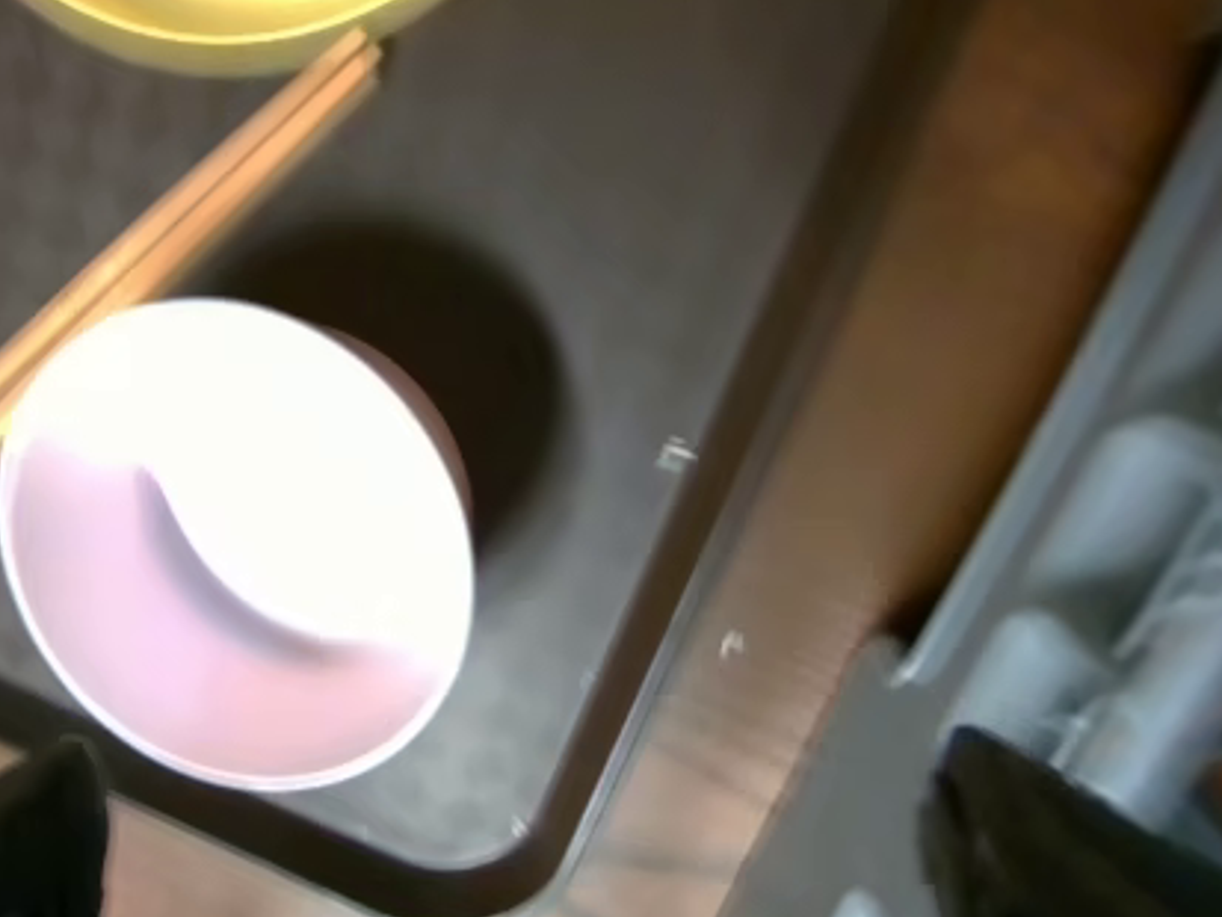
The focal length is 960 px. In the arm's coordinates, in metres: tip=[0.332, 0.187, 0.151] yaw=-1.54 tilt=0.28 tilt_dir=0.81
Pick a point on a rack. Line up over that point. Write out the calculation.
Rack: at (1220, 530)
Going straight down, the gripper lands at: (626, 464)
Offset right in the image ≈ 0.098 m
Offset up in the image ≈ 0.012 m (measured in the arm's xy plane; from this camera angle, the point appears below the landing spot)
Image right, in the arm's axes = (cos(yaw), sin(yaw)) = (cos(-1.54), sin(-1.54)) = (0.031, -1.000)
Image up, in the arm's axes = (-sin(yaw), cos(yaw)) = (1.000, 0.031)
Move = offset right × image right + offset up × image up = 0.098 × (0.031, -1.000) + 0.012 × (1.000, 0.031) = (0.015, -0.098) m
Goal = tip + move = (0.332, 0.187) + (0.015, -0.098) = (0.347, 0.089) m
Distance to move = √(0.015² + (-0.098)²) = 0.099 m
Lined up before the move (within 0.02 m)? 0.099 ≥ 0.02, so no
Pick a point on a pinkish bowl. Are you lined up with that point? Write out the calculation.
Pinkish bowl: at (244, 542)
Going straight down, the gripper lands at: (626, 464)
Offset right in the image ≈ -0.108 m
Offset up in the image ≈ -0.029 m
Image right, in the arm's axes = (cos(yaw), sin(yaw)) = (cos(-1.54), sin(-1.54)) = (0.031, -1.000)
Image up, in the arm's axes = (-sin(yaw), cos(yaw)) = (1.000, 0.031)
Move = offset right × image right + offset up × image up = -0.108 × (0.031, -1.000) + (-0.029) × (1.000, 0.031) = (-0.032, 0.107) m
Goal = tip + move = (0.332, 0.187) + (-0.032, 0.107) = (0.300, 0.294) m
Distance to move = √((-0.032)² + 0.107²) = 0.112 m
Lined up (within 0.02 m)? 0.112 ≥ 0.02, so no
